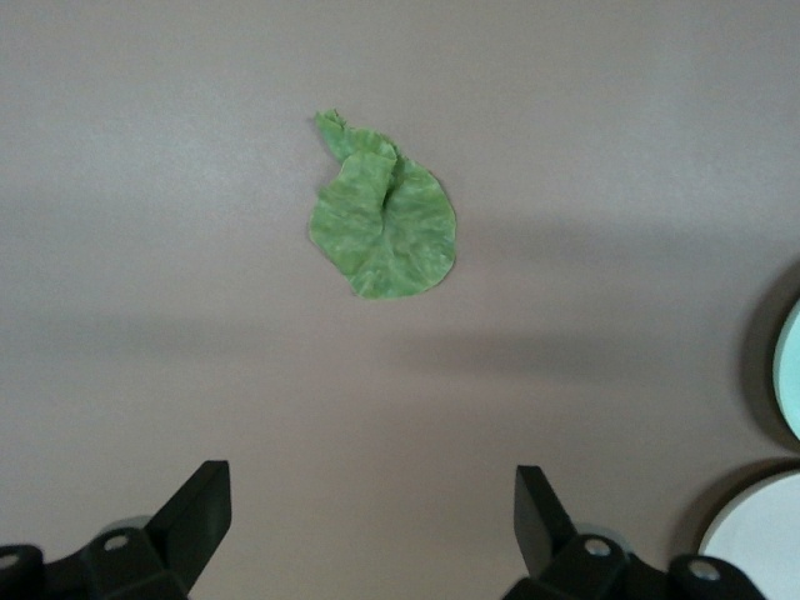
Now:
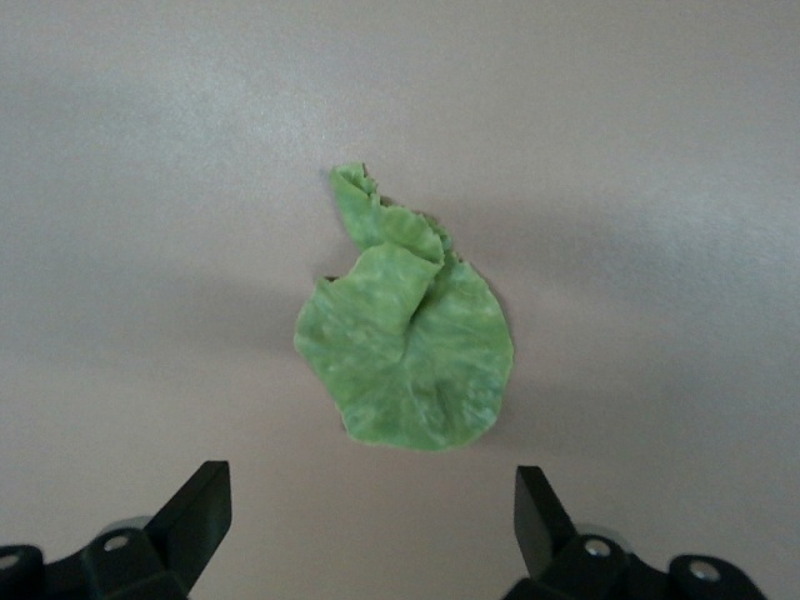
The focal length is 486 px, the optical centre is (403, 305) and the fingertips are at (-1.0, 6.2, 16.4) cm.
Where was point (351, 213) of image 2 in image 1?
[332, 140]
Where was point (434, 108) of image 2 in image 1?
[373, 65]
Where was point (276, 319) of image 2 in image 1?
[295, 227]
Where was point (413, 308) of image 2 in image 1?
[383, 194]
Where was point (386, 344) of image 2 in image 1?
[371, 223]
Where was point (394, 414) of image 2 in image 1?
[385, 274]
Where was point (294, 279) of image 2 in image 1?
[302, 196]
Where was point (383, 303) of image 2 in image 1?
[363, 192]
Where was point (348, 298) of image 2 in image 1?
[340, 194]
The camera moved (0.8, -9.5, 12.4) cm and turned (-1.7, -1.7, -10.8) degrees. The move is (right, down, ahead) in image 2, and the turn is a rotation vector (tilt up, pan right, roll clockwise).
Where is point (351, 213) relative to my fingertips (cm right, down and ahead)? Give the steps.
In image 1: (332, 140)
Lens distortion: small
Corrected for the turn = (332, 140) rotated by (1.7, 1.7, 10.8) degrees = (380, 115)
Parallax in y = 115 − 213 = -98 px
Pixels from centre = 115 − 305 = -190 px
Depth = (focal length × move down − pixels from centre × move ahead) / parallax = (486 × (-9.5) − (-190) × 12.4) / (-98) = (-4617 − (-2356)) / (-98) = -2261 / (-98) = 23.1 cm
Right of the camera = (x − centre x) × depth / focal length = (351 − 403) × 23.1 / 486 = -2.5 cm
Down from the camera = (y − centre y) × depth / focal length = (213 − 305) × 23.1 / 486 = -4.4 cm
Offset = (right, down, depth) − fingertips = (-2.5, -4.4, 23.1) − (-1.0, 6.2, 16.4) = (-1.5, -10.6, 6.7) cm
Between the fingers? no
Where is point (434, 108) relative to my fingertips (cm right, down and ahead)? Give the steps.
In image 1: (373, 65)
Lens distortion: small
Corrected for the turn = (373, 65) rotated by (1.7, 1.7, 10.8) degrees = (435, 47)
Parallax in y = 47 − 108 = -61 px
Pixels from centre = 47 − 305 = -258 px
Depth = (focal length × move down − pixels from centre × move ahead) / parallax = (486 × (-9.5) − (-258) × 12.4) / (-61) = (-4617 − (-3199.2)) / (-61) = -1417.8 / (-61) = 23.2 cm
Right of the camera = (x − centre x) × depth / focal length = (434 − 403) × 23.2 / 486 = 1.5 cm
Down from the camera = (y − centre y) × depth / focal length = (108 − 305) × 23.2 / 486 = -9.4 cm
Offset = (right, down, depth) − fingertips = (1.5, -9.4, 23.2) − (-1.0, 6.2, 16.4) = (2.5, -15.6, 6.8) cm
Between the fingers? no
